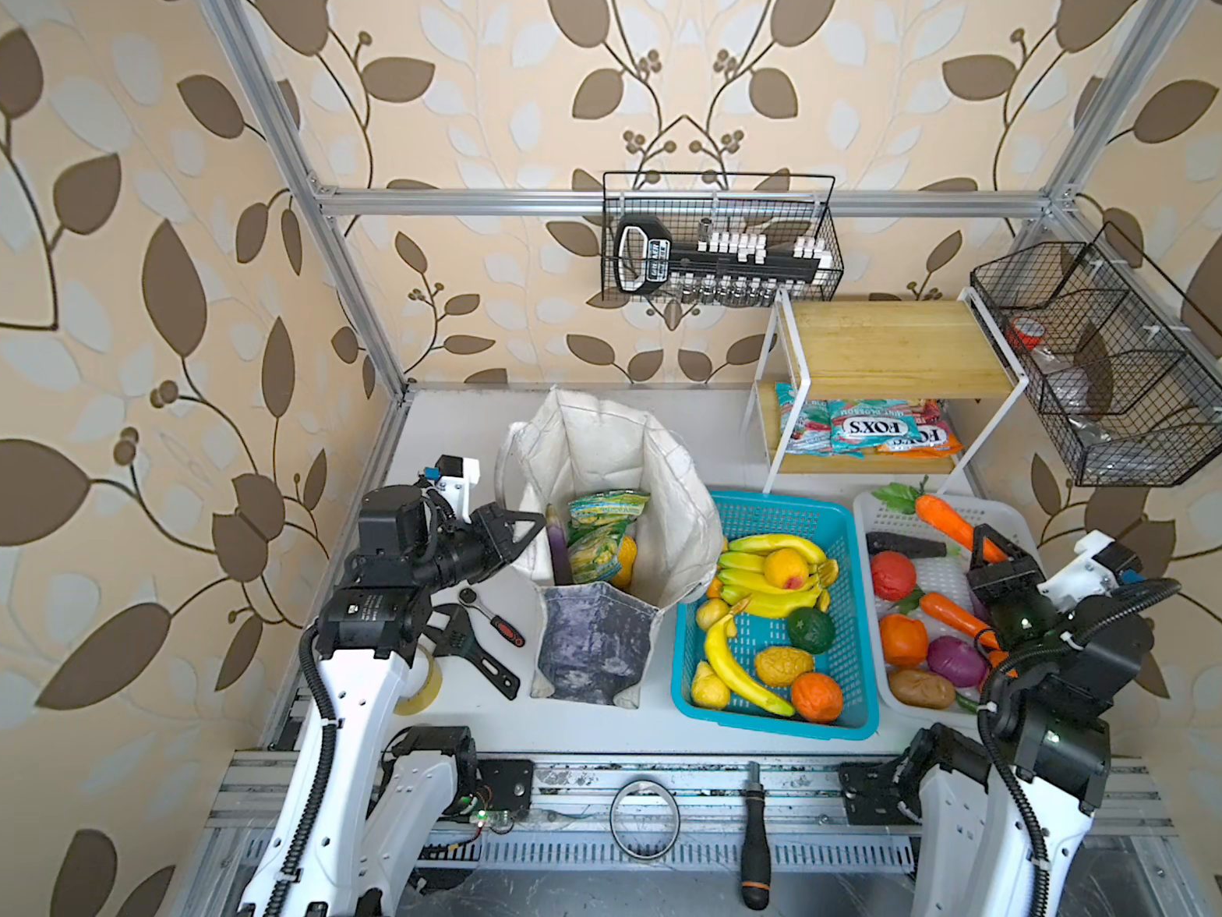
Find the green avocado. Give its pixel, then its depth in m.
(810, 631), 0.831 m
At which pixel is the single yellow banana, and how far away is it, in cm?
(715, 644), 80.5 cm
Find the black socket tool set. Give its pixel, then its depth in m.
(729, 266), 0.843 m
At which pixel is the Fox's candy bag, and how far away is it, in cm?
(864, 428), 88.2 cm
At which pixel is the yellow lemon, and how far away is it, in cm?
(714, 609), 86.0 cm
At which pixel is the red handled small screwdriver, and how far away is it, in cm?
(497, 622), 89.3 cm
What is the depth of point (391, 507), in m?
0.535
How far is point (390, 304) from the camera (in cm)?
111.8
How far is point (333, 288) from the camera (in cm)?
104.0
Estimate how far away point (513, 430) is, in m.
0.769
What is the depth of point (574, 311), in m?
1.117
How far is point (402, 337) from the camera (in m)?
1.171
